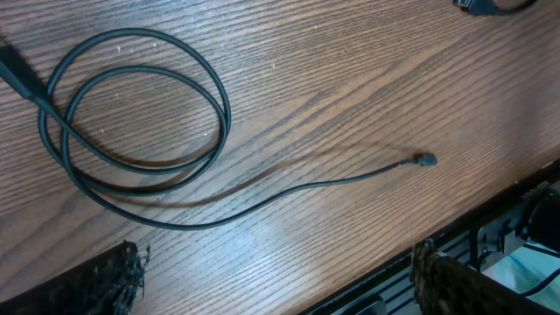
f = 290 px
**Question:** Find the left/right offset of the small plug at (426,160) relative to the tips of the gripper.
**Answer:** 14.4 cm to the right, roughly.

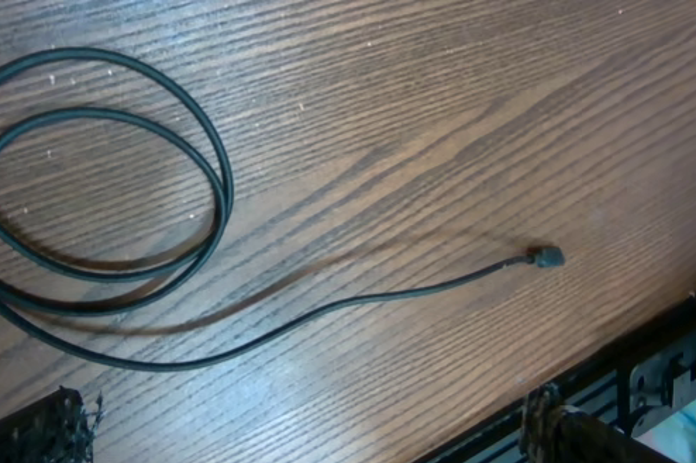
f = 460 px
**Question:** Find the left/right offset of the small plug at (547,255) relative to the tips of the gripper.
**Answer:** 14.3 cm to the right, roughly.

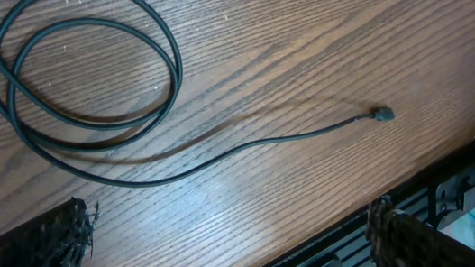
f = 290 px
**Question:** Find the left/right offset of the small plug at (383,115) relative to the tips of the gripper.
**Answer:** 14.4 cm to the right, roughly.

